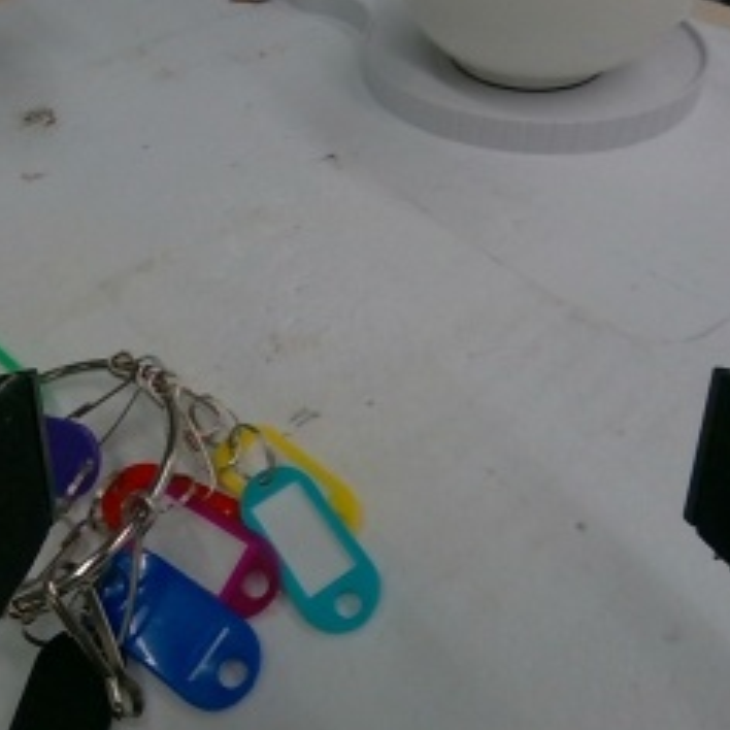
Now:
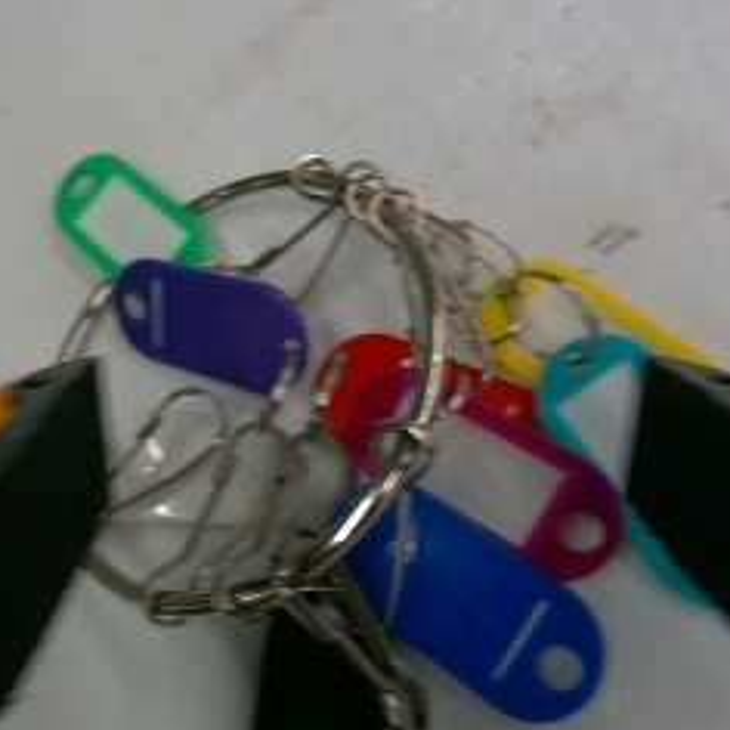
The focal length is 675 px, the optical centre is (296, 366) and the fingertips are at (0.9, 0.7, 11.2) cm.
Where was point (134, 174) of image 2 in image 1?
[2, 354]
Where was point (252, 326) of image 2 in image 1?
[61, 447]
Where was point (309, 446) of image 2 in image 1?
[90, 531]
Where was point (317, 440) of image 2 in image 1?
[96, 529]
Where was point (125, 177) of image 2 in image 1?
out of view
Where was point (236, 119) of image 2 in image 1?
[81, 326]
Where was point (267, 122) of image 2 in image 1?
[101, 330]
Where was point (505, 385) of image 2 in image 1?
[224, 497]
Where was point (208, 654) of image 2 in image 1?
out of view
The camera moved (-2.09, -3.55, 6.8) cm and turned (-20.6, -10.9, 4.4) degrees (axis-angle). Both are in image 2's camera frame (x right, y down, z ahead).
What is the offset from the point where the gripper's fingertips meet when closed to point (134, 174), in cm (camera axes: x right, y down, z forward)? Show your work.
Match in image 1: (2, 354)
Lens distortion: small
Corrected for the turn = (2, 354) rotated by (20.6, 10.9, -4.4) degrees = (122, 126)
Disparity in y = 126 - 174 = -48 px
Pixels from centre = 126 - 366 = -240 px
Depth = (focal length · move down - pixels from centre · move ahead) / disparity = (675 · (-3.55) - (-240) · 6.8) / (-48) = (-2396.25 - (-1632)) / (-48) = -764.25 / (-48) = 15.9 cm
Right of the camera = (x - centre x) · depth / focal length = (134 - 296) · 15.9 / 675 = -3.8 cm
Down from the camera = (y - centre y) · depth / focal length = (174 - 366) · 15.9 / 675 = -4.5 cm
From the fingertips = (right, down, depth) - fingertips = (-3.8, -4.5, 15.9) - (0.9, 0.7, 11.2) = (-4.7, -5.2, 4.7) cm
Between the fingers? no
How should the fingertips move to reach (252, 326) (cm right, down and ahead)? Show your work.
Match in image 1: (61, 447)
Lens distortion: small
Corrected for the turn = (61, 447) rotated by (20.6, 10.9, -4.4) degrees = (193, 215)
Disparity in y = 215 - 326 = -111 px
Pixels from centre = 215 - 366 = -151 px
Depth = (focal length · move down - pixels from centre · move ahead) / disparity = (675 · (-3.55) - (-151) · 6.8) / (-111) = (-2396.25 - (-1026.8)) / (-111) = -1369.45 / (-111) = 12.3 cm
Right of the camera = (x - centre x) · depth / focal length = (252 - 296) · 12.3 / 675 = -0.8 cm
Down from the camera = (y - centre y) · depth / focal length = (326 - 366) · 12.3 / 675 = -0.7 cm
From the fingertips = (right, down, depth) - fingertips = (-0.8, -0.7, 12.3) - (0.9, 0.7, 11.2) = (-1.7, -1.4, 1.1) cm
Between the fingers? maybe
